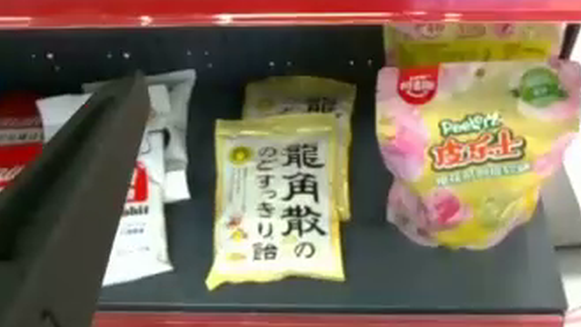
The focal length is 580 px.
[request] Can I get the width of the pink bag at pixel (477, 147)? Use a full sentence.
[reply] The physical width of the pink bag at pixel (477, 147) comes out to 152 mm.
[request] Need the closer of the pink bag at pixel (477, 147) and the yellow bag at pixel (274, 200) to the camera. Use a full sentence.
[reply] Out of the pink bag at pixel (477, 147) and the yellow bag at pixel (274, 200), closest to the camera is the pink bag.
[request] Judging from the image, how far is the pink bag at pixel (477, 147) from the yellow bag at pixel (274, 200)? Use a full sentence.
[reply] Measured in 3D, the distance from the pink bag at pixel (477, 147) to the yellow bag at pixel (274, 200) is 211 mm.
